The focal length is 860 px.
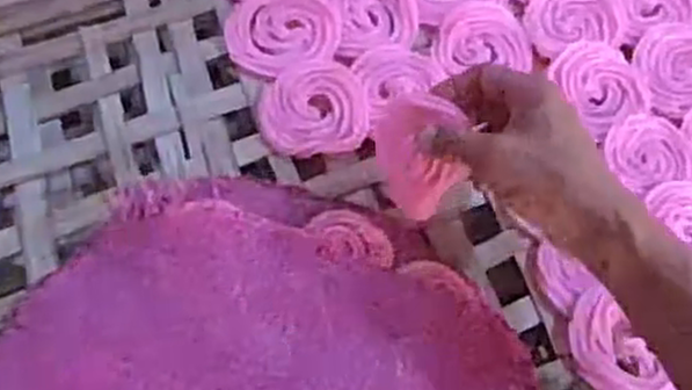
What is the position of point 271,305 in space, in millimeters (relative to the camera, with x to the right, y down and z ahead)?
(-44, 67, 531)

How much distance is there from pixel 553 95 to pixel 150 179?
267 millimetres

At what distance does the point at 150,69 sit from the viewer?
0.617 meters

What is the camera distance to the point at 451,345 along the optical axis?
1.698 ft

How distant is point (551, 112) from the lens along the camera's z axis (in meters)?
0.472

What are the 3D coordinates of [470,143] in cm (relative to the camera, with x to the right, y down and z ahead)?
(6.8, -2.8, 46.9)

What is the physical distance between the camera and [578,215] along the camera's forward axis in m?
0.447

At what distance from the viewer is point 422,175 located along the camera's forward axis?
0.524m

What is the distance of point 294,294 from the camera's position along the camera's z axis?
534mm

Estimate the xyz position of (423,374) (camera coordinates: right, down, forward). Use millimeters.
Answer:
(47, 105, 511)

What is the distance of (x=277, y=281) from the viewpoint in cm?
53.8

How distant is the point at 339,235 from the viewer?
550 mm

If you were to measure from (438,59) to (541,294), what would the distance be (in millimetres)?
184

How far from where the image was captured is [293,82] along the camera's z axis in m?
0.598
